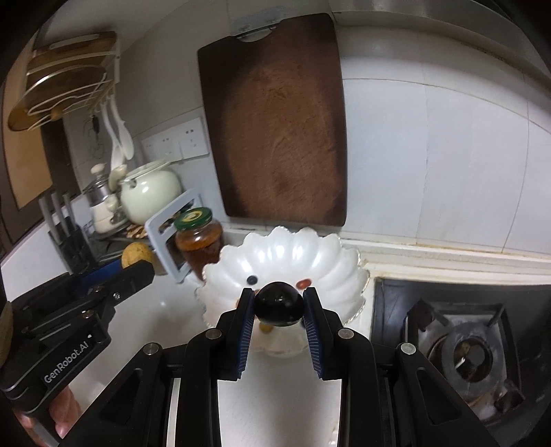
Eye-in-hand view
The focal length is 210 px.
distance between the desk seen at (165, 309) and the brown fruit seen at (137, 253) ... 32.1 cm
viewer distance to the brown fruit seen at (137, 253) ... 12.9 cm
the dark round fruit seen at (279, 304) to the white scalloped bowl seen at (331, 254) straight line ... 31.4 cm
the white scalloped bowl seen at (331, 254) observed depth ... 40.7 cm
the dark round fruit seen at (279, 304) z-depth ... 11.0 cm
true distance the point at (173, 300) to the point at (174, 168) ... 33.9 cm
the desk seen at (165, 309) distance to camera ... 38.3 cm
